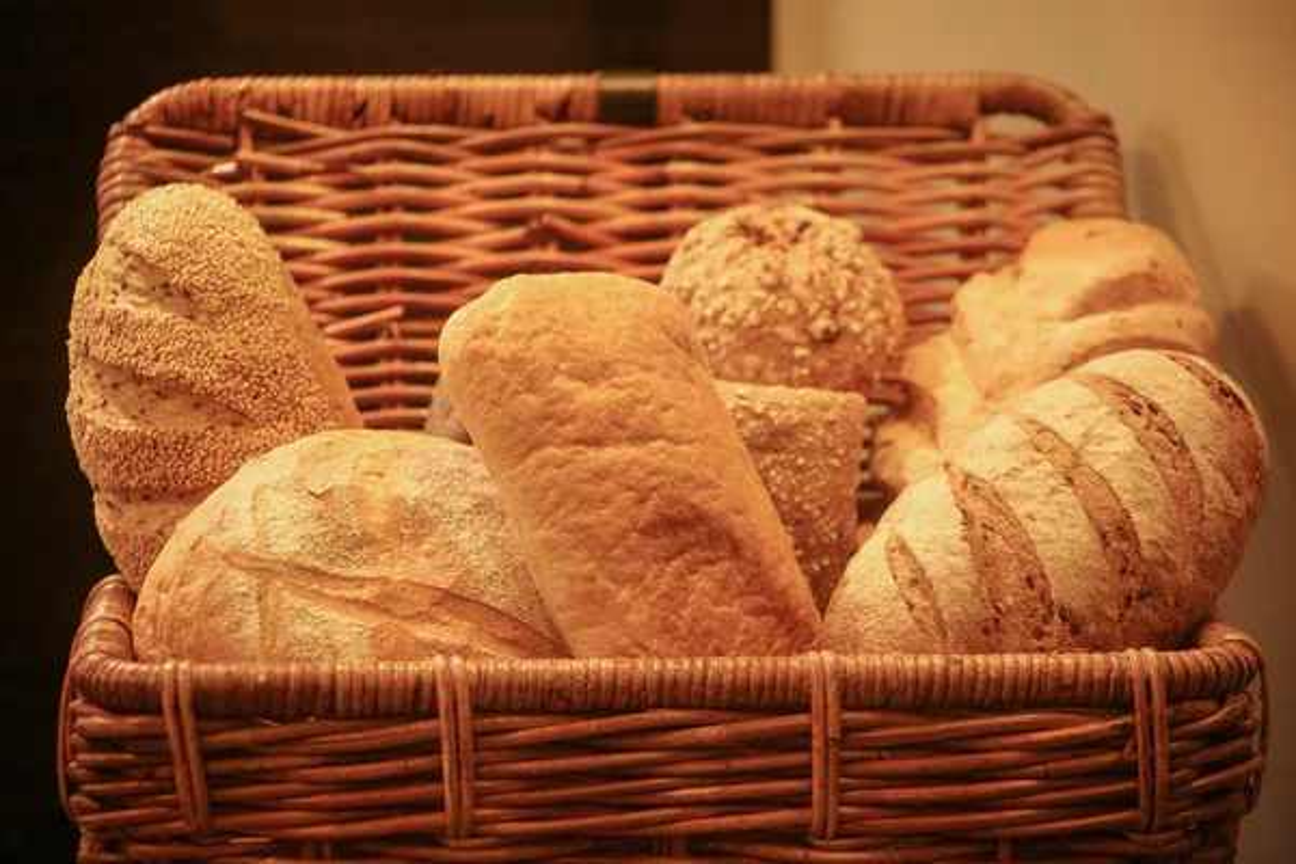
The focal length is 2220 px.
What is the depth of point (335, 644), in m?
1.007
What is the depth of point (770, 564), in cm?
106.2
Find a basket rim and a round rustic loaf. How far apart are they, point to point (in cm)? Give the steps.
Basket rim: at (655, 679), depth: about 94.7 cm
Round rustic loaf: at (1068, 519), depth: about 103.3 cm
Gap in the image plane: about 20.2 cm
Depth gap = 103.3 - 94.7 = 8.6 cm
Distance = sqrt(gap in the image plane^2 + depth gap^2) = sqrt(20.2^2 + 8.6^2) = 22.0 cm
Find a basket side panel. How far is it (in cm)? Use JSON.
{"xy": [601, 189], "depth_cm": 141.2}
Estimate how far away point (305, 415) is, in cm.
117.7
